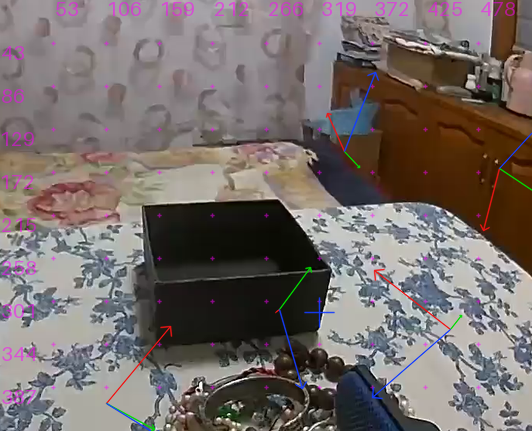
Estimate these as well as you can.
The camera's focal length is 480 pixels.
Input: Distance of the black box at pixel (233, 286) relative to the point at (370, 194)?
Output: Somewhere around 1.10m.
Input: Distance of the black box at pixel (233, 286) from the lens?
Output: Maybe 0.32m.
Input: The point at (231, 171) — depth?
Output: It's about 1.45m away.
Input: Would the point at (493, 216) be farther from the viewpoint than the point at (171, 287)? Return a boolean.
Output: True
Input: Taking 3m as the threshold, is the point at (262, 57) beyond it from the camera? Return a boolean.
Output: False
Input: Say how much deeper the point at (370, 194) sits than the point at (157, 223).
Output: Close to 0.95m.
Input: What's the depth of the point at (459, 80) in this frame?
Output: Looks like 1.84m.
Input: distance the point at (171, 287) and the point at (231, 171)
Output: Estimated: 1.15m.
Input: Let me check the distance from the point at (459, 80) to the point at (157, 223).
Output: Roughly 1.80m in a straight line.
